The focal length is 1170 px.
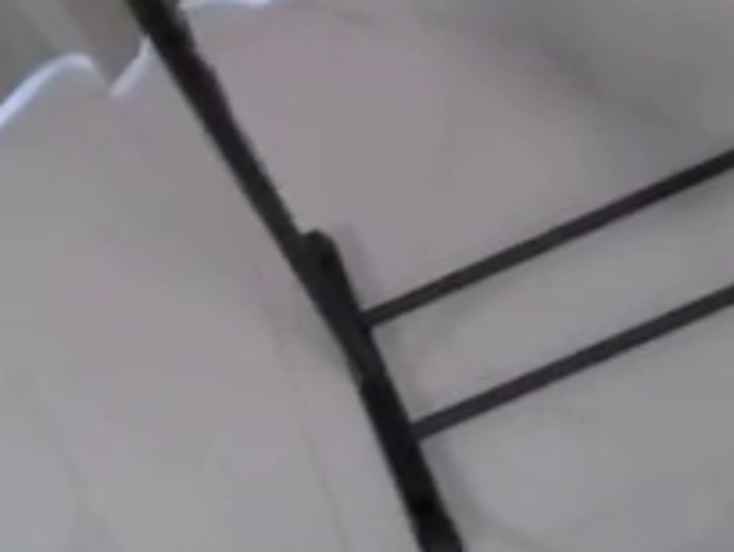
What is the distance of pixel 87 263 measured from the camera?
53.72 inches

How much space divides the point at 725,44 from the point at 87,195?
76.6 centimetres

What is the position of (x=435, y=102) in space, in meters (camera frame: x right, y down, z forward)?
(0.077, -0.206, 1.380)

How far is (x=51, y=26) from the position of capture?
4.767ft

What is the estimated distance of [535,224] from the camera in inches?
50.03

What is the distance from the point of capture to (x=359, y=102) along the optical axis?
1403 millimetres

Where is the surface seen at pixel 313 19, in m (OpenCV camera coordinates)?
(-0.072, -0.331, 1.483)

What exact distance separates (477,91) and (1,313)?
626 mm

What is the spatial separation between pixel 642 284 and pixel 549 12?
383mm

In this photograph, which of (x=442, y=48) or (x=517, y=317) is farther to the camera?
(x=442, y=48)

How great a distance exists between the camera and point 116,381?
1.281m

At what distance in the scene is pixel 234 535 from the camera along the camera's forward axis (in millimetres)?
1172

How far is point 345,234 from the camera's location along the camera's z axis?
1316 millimetres

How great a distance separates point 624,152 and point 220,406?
51.9 cm

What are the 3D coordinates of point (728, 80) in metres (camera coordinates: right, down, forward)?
(0.392, -0.215, 1.309)

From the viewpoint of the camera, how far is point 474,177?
1.319 meters

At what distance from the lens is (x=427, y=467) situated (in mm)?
1163

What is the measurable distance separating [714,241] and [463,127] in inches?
12.11

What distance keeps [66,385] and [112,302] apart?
111mm
